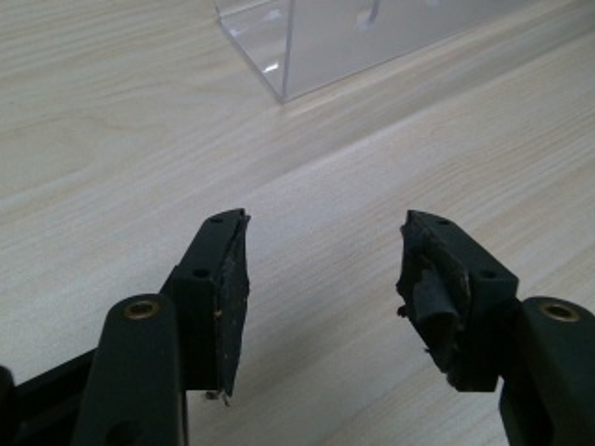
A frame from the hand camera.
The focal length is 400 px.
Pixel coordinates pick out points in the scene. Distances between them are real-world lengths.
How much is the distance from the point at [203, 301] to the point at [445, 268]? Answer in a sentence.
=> The actual distance between the point at [203, 301] and the point at [445, 268] is close to 2.0 in.
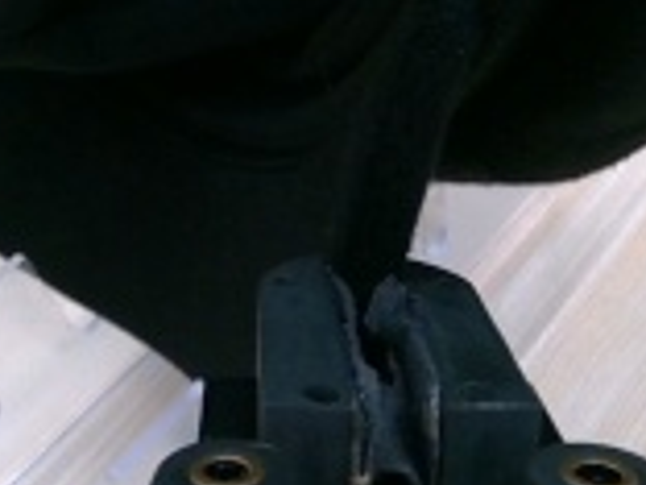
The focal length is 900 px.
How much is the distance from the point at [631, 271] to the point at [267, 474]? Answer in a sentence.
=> The actual distance between the point at [631, 271] and the point at [267, 474] is close to 9.7 in.
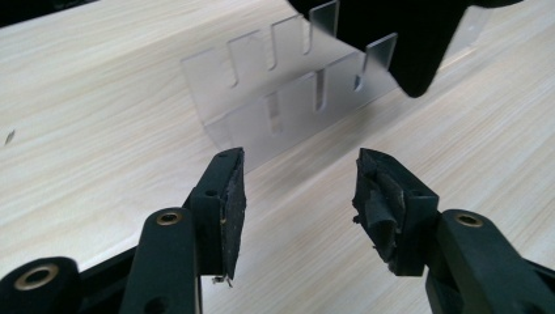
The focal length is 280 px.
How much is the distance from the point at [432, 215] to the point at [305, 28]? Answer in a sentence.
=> The actual distance between the point at [432, 215] and the point at [305, 28] is close to 8.2 in.
